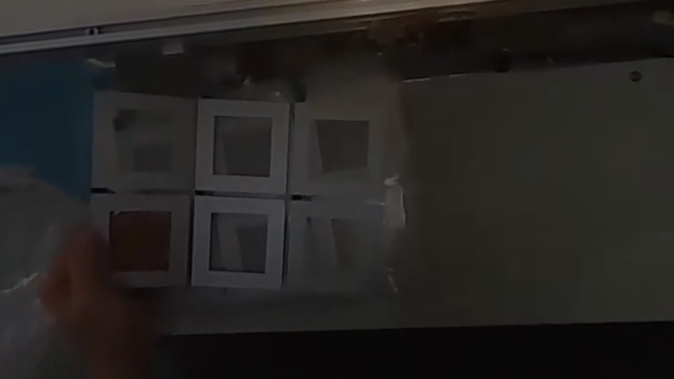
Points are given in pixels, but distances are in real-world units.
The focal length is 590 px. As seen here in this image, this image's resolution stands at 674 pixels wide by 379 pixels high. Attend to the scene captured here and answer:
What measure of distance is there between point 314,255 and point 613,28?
0.331 metres

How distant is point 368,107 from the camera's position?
20.38 inches

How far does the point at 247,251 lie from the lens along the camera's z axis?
53.3 cm

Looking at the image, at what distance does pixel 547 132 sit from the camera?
1.776 ft

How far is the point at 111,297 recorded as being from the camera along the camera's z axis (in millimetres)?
499

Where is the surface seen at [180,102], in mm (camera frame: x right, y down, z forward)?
(-139, -77, 519)

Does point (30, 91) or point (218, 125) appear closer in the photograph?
point (218, 125)

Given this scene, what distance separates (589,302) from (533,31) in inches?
9.80

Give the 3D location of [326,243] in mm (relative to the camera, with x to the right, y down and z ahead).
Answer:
(-9, 48, 520)

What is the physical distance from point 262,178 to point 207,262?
92 millimetres

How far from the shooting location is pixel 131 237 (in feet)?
1.667

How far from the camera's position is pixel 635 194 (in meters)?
0.529

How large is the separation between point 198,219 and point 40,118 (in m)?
0.972

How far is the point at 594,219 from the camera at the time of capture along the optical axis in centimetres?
53.1

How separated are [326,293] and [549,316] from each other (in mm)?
205

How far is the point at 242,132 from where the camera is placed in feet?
1.730

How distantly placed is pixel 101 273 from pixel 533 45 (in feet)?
1.404

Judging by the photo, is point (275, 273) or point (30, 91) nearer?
point (275, 273)

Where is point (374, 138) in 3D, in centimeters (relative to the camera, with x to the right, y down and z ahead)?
(3.3, -4.4, 50.9)

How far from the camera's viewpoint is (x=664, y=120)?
20.40 inches

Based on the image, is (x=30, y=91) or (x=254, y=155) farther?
(x=30, y=91)
